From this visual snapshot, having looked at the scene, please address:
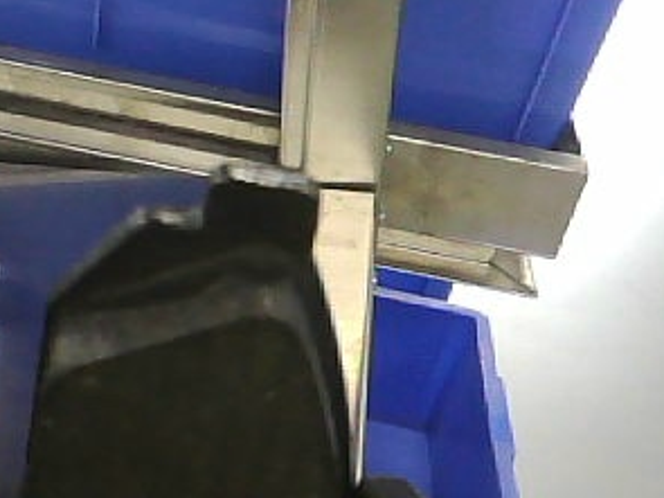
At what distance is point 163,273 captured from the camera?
0.11 m

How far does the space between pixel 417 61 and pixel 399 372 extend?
658 millimetres

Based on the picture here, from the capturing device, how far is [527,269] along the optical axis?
0.79m

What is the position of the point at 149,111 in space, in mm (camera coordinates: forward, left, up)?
(711, 117, 89)

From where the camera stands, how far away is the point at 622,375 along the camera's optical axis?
73.01 inches

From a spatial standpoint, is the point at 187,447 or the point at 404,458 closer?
the point at 187,447

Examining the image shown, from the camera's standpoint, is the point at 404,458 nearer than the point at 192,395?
No

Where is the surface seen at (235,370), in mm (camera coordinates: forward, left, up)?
(105, 9, -12)

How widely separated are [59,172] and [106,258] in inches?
22.68

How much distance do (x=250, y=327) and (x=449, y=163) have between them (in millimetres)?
632

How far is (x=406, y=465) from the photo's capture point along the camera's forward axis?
1.31m

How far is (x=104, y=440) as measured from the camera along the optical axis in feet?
0.35

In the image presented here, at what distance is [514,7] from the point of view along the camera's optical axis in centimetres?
71.8

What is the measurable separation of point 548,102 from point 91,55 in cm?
30.2

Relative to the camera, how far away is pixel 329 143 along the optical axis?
2.186ft

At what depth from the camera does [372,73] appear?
2.097 feet

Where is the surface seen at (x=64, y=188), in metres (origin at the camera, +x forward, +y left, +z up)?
(0.647, 0.158, 0.036)

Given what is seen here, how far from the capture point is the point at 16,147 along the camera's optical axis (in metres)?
0.68

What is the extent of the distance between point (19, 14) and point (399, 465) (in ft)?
2.50

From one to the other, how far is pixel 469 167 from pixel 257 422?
24.92 inches
